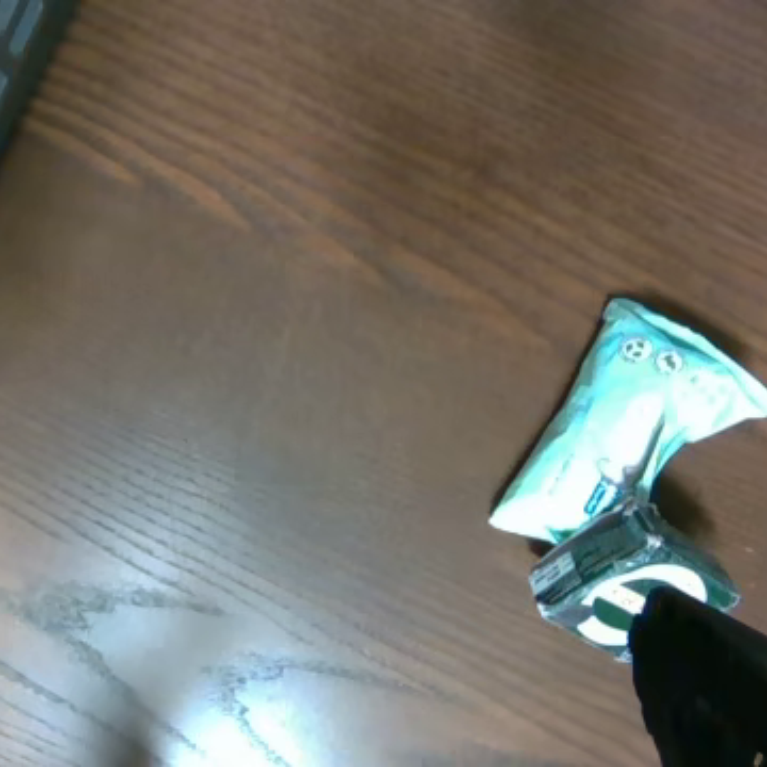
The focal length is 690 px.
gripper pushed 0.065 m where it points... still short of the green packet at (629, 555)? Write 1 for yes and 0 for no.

1

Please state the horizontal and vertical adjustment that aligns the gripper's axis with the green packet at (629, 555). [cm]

14.3 cm to the right and 11.9 cm down

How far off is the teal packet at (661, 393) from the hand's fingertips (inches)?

10.8 in

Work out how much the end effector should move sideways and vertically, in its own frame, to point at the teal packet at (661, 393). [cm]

16.8 cm to the right and 6.7 cm down

